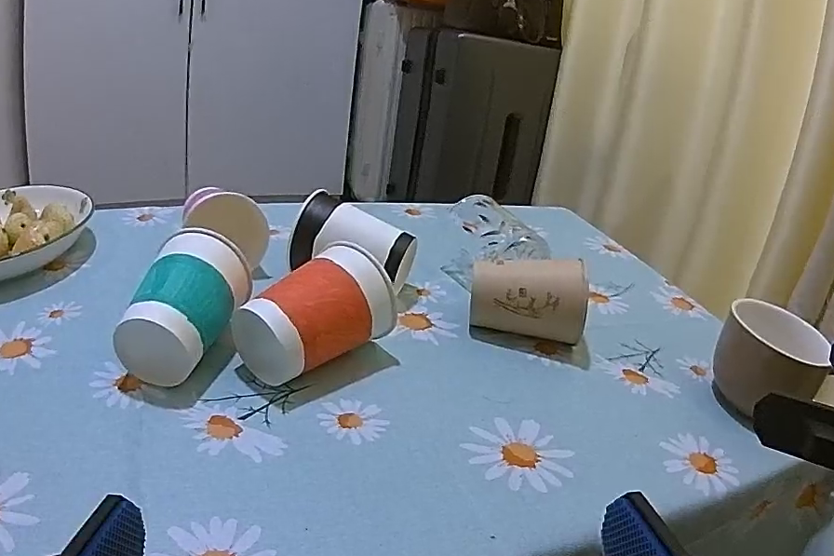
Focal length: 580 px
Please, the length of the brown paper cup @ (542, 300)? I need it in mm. approximately 89 mm
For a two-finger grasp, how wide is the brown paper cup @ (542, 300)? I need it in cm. approximately 5.8 cm
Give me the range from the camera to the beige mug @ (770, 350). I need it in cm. approximately 34.5 cm
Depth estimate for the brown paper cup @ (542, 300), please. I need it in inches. approximately 16.3 in
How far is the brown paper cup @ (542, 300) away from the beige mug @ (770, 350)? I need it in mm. approximately 178 mm
